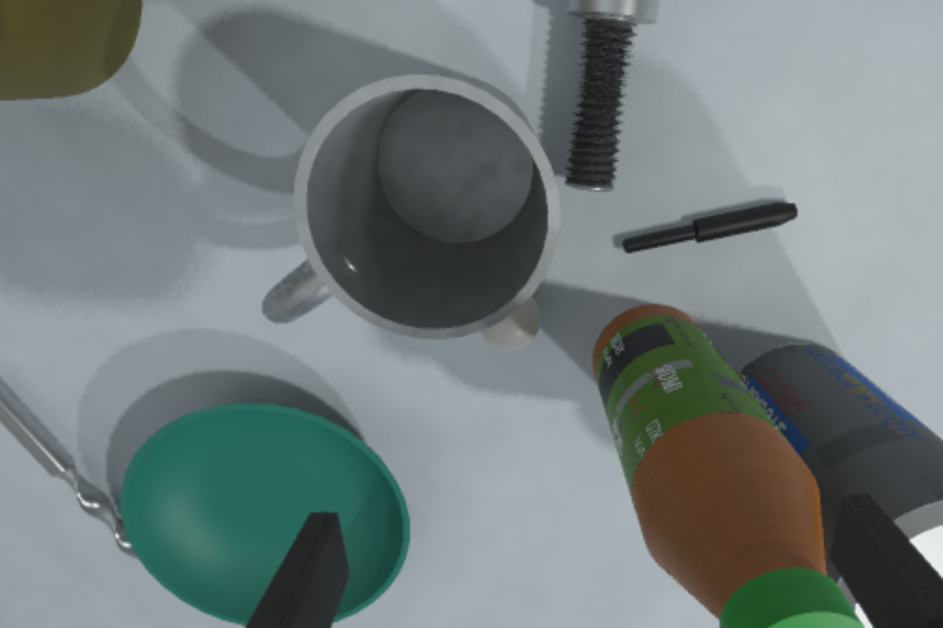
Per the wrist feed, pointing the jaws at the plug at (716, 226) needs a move up.
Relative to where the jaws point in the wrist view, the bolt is 99 mm up.
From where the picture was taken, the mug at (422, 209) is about 251 mm away.
